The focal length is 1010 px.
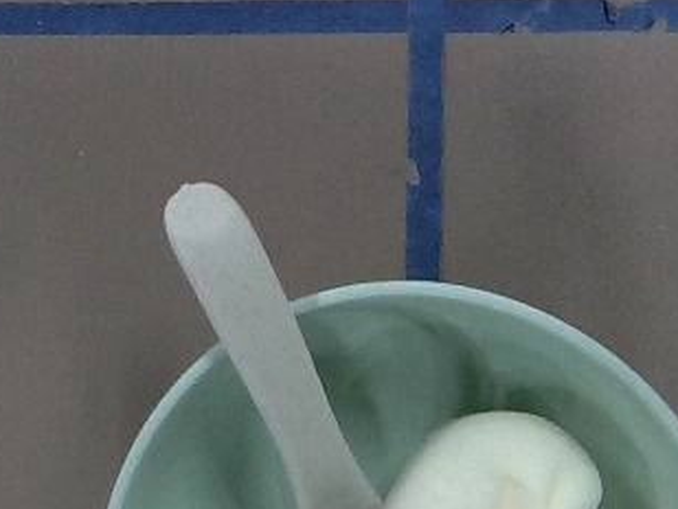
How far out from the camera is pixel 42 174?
28.9 cm

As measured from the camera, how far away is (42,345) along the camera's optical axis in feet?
0.943

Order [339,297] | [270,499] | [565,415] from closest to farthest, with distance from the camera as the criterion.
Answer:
[339,297] < [565,415] < [270,499]

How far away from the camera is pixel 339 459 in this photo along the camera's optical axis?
9.80 inches

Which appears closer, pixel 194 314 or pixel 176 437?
pixel 176 437

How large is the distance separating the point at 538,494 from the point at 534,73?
111 mm

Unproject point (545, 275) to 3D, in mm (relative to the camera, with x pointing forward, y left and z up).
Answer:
(277, -54, -5)

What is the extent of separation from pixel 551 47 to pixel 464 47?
0.023 metres

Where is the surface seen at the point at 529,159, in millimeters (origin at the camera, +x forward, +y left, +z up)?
(278, -51, 26)

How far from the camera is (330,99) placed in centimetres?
28.3

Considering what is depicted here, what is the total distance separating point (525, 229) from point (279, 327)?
0.085 meters

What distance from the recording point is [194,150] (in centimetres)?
28.5

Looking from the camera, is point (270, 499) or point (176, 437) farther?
point (270, 499)

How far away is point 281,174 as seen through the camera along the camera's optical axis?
0.929 feet

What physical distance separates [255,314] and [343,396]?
0.047 meters

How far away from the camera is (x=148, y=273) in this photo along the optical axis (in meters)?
0.285

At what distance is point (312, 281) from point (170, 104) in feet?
0.214

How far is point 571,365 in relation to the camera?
0.748 ft

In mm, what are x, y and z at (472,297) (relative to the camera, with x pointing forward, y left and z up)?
(222, -28, -9)

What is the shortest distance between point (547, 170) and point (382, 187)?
0.044m

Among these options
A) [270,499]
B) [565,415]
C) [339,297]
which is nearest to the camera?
[339,297]

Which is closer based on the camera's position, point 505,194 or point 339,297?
point 339,297

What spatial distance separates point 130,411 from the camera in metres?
0.285
